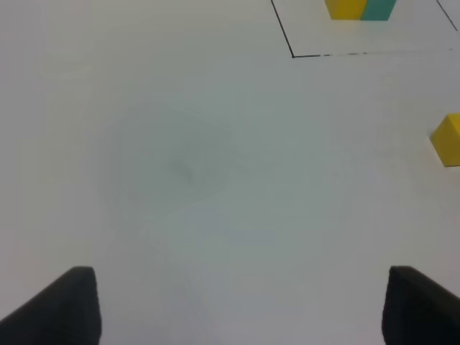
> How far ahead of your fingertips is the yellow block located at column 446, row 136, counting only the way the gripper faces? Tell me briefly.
Approx. 31.0 cm.
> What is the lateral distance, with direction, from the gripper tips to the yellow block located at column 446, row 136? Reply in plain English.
20.8 cm right to line up with the yellow block located at column 446, row 136.
